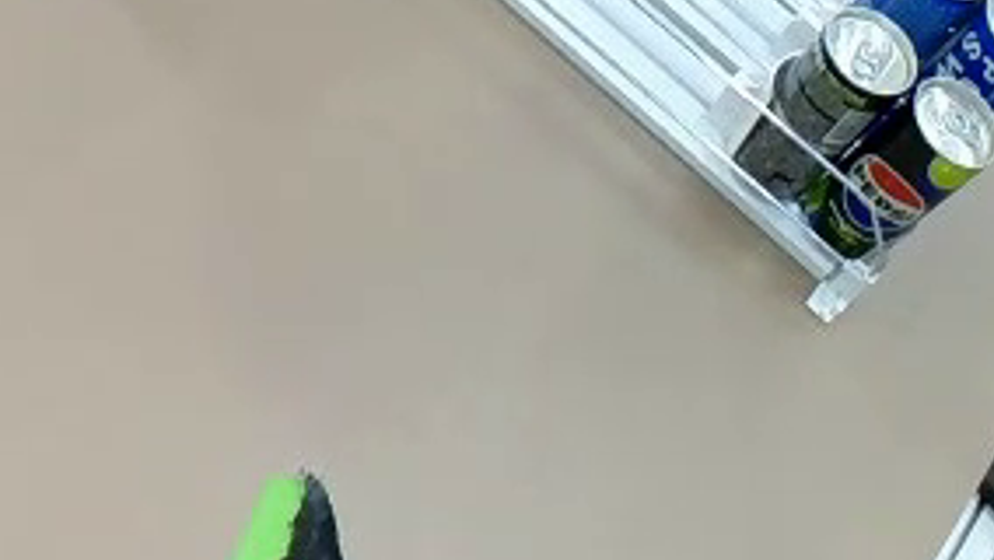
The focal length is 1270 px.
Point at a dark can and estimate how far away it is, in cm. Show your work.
Location: (848, 78)
Edges: (784, 63), (855, 134)
Size in pixels = sqrt((855 - 784)^2 + (134 - 63)^2) = 100 px
True size: about 5.2 cm
Depth = focal length * true size / size in pixels = 1270 * 5.2 / 100 = 66.0 cm
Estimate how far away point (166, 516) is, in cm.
50.5
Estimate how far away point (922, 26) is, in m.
0.651
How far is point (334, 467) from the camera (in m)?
0.543
